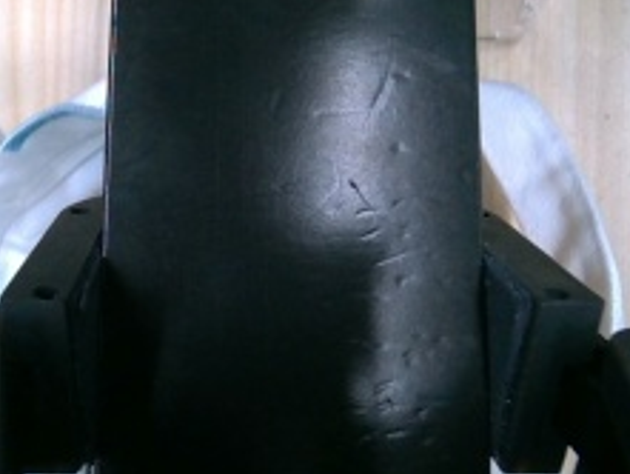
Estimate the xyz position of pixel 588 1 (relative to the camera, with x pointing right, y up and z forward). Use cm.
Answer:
(10.5, 9.1, 25.6)

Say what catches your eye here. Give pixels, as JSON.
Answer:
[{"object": "long flat black case", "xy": [292, 115]}]

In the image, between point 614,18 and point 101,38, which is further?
point 101,38

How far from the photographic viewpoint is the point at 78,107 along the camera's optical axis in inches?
6.96

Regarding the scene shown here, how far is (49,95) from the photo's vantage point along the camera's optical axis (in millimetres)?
275

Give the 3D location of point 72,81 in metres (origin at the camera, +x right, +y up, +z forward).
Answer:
(-0.112, 0.072, 0.275)

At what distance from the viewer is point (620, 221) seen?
0.248m

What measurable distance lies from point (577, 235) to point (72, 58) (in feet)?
0.727

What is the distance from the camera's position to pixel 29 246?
217 mm

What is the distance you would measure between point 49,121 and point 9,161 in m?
0.020

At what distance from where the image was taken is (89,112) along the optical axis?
0.178m

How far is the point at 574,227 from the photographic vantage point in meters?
0.206

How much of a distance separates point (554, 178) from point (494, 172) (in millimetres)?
19

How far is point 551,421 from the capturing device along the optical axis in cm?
8.5

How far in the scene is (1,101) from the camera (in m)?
0.278

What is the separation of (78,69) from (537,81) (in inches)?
7.74
